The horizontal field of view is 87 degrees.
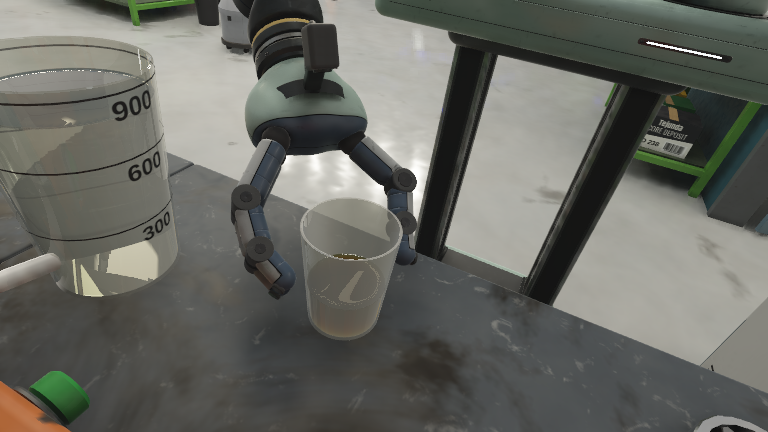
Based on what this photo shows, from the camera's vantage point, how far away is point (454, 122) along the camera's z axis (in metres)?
0.990

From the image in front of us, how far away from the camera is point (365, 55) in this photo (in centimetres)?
400.1

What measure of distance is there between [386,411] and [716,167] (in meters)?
2.826

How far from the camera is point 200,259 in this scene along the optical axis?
0.327 meters

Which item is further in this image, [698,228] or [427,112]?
[427,112]

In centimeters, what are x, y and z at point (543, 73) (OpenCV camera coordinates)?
(167.5, -149.7, 429.4)

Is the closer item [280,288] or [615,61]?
[280,288]

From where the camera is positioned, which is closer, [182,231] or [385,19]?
[182,231]

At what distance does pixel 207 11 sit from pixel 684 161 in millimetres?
4251

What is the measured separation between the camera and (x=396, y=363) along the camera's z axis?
273mm

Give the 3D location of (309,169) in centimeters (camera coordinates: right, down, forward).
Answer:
(-39.2, -24.5, 215.2)

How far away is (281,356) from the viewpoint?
0.874ft

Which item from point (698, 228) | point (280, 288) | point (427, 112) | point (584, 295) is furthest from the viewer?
point (427, 112)

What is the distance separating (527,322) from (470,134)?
76.3 cm

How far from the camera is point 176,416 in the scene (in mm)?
228

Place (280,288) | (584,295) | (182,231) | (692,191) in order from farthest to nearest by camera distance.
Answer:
(692,191)
(584,295)
(182,231)
(280,288)

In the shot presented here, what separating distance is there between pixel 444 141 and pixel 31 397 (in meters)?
0.945

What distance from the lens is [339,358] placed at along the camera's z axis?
0.271m

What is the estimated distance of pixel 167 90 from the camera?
2739mm

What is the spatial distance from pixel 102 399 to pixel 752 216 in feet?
10.199

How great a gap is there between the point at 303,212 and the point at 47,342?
0.208m

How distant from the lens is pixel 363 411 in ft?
0.800

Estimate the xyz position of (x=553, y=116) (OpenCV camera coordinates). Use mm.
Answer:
(1358, -797, 3275)
